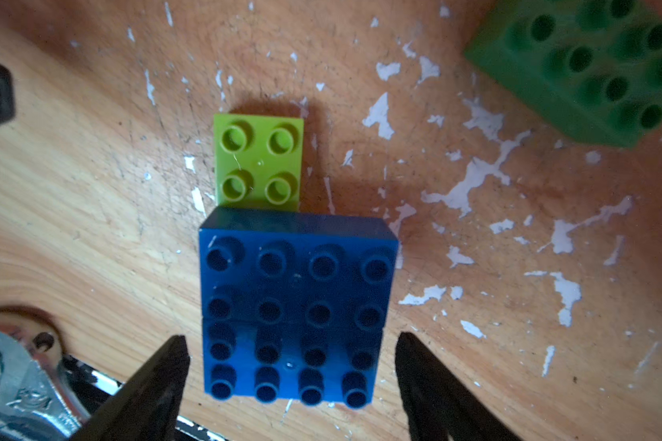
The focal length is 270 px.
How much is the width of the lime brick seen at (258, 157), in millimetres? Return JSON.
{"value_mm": 32}
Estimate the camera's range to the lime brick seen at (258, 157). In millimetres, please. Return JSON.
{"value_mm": 101}
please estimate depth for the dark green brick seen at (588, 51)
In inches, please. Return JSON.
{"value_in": 3.3}
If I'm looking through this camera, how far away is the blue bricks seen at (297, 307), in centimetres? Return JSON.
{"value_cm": 9.6}
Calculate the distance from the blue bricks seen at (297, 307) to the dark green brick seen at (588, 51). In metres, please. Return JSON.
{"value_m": 0.123}
